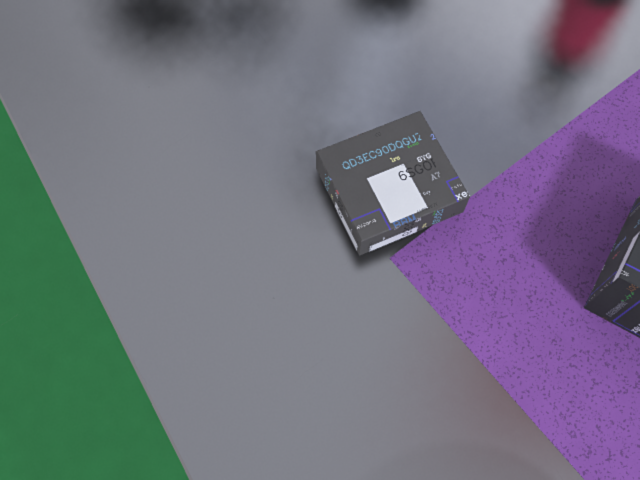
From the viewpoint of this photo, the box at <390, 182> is 50 centimetres away.
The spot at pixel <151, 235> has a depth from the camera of 52 centimetres.
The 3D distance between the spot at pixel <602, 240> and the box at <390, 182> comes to 16 centimetres.
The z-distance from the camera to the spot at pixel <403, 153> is 51 centimetres.
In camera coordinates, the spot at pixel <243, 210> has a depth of 53 centimetres.
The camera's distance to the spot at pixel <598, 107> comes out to 56 centimetres.
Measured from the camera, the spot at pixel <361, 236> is 49 centimetres away.
